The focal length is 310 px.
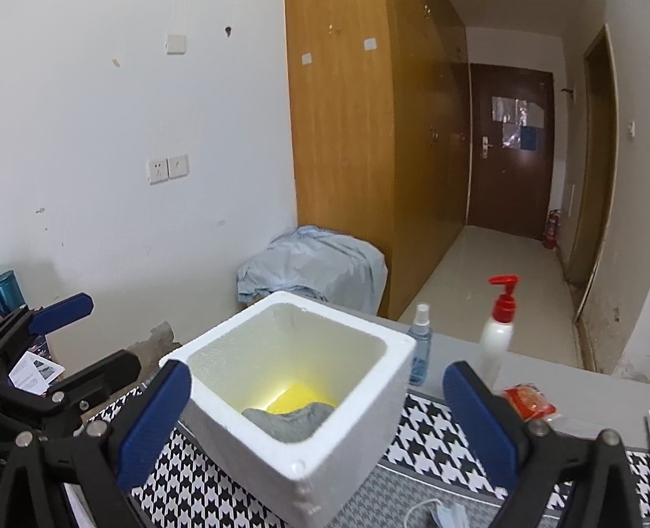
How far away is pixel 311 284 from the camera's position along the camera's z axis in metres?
1.251

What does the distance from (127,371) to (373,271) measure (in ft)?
4.460

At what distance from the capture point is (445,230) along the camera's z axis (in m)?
2.525

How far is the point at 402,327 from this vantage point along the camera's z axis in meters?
0.553

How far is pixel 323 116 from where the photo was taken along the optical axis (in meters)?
1.423

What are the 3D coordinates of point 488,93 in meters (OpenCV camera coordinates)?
(1.921, -2.005, 2.784)

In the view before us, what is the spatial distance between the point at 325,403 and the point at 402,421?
0.108 metres

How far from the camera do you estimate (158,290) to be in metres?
1.106

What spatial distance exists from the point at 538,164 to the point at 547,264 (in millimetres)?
1225

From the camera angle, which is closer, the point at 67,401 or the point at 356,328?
the point at 67,401

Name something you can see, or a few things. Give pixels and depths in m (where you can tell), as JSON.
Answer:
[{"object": "small clear-blue spray bottle", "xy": [418, 347]}, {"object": "black-and-white houndstooth cloth", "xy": [421, 429], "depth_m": 0.341}, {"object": "crinkled red packet", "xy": [530, 402], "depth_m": 0.321}, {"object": "smooth white pump bottle", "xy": [498, 334], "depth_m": 0.301}, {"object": "grey soft cloth", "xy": [289, 422], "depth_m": 0.312}]

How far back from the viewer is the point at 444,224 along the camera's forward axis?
2.438 meters

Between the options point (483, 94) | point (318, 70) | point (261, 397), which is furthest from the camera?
point (483, 94)

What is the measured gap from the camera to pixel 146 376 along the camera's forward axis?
1069 mm

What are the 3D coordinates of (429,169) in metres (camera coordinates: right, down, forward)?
(0.667, -0.606, 1.813)

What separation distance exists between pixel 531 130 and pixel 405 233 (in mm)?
2580

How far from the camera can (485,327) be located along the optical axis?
1.044 feet

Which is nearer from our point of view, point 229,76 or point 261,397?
point 261,397
